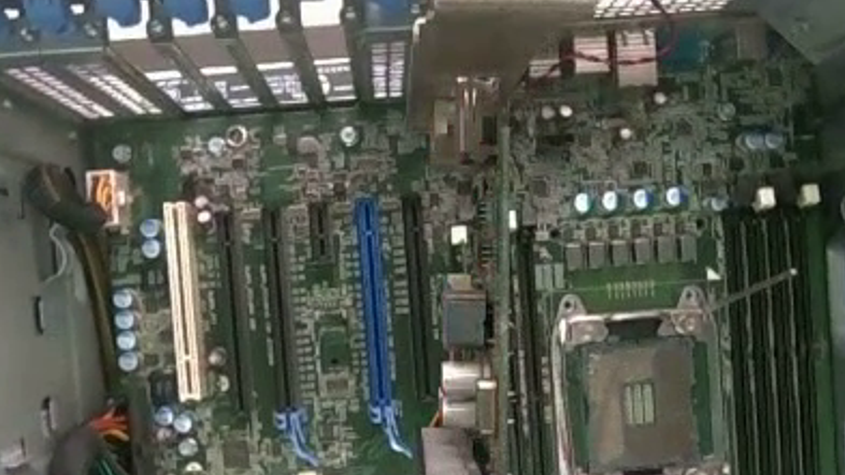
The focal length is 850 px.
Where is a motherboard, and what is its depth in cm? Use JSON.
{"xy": [304, 271], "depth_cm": 37.7}
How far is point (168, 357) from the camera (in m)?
0.375
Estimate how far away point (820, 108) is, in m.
0.379
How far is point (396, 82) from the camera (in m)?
0.340
